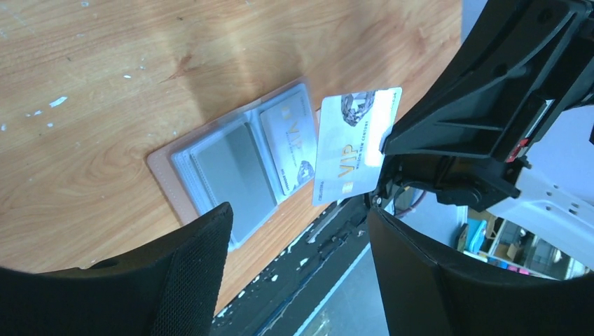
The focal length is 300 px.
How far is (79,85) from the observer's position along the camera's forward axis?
0.547ft

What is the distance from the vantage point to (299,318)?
1.209ft

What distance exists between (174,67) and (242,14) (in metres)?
0.068

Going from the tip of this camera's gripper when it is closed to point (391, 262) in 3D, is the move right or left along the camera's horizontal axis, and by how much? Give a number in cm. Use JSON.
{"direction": "right", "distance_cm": 3.3}

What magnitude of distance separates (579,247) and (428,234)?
12.50 inches

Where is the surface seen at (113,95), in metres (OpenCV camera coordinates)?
(-0.113, -0.045, 0.179)

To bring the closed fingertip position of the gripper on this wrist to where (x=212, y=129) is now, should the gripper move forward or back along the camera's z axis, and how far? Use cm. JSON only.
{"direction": "forward", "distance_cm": 7.7}

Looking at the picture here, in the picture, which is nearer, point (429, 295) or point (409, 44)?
point (429, 295)

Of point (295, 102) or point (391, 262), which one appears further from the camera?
point (295, 102)

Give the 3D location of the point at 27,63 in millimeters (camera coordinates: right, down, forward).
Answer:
(-138, -54, 150)

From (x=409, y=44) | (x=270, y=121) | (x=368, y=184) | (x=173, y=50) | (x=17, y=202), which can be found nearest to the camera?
(x=17, y=202)

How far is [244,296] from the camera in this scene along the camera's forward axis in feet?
0.975

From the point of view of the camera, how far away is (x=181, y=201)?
0.224m

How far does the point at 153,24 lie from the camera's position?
0.186 metres

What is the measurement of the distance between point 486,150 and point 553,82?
5.6 centimetres

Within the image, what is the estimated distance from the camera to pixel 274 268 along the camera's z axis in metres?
0.320

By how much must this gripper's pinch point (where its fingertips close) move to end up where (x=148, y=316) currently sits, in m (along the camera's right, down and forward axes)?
(-0.034, 0.014, -0.082)

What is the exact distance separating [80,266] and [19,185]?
6.0cm

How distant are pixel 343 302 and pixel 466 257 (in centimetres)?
39.6

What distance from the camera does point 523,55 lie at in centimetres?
16.9

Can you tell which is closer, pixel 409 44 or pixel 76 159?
pixel 76 159

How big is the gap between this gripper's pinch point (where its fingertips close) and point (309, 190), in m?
0.183

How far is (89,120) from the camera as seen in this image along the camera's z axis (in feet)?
0.570

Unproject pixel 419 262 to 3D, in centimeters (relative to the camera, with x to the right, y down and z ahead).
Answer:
(3.3, 2.5, 8.4)

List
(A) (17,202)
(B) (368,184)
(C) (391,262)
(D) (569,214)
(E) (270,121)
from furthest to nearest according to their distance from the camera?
(D) (569,214)
(E) (270,121)
(B) (368,184)
(A) (17,202)
(C) (391,262)

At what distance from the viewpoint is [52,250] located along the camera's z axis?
0.575 ft

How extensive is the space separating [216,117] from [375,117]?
0.393ft
